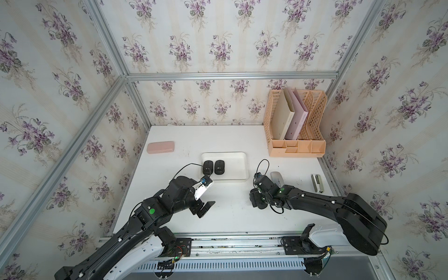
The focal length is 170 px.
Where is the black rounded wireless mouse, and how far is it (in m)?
(219, 166), 0.970 m
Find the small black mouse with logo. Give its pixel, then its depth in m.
(208, 167), 0.979 m
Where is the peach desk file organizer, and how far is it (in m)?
(310, 142), 1.024 m
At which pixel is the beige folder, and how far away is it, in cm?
(283, 111), 102.5 cm
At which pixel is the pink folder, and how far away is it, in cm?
(301, 112), 89.4 cm
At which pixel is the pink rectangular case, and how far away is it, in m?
(169, 146), 1.090 m
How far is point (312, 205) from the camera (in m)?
0.524
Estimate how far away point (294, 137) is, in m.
1.016
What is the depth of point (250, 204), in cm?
86.9
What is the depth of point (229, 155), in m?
1.057
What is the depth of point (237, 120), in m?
1.246
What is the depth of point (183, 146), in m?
1.104
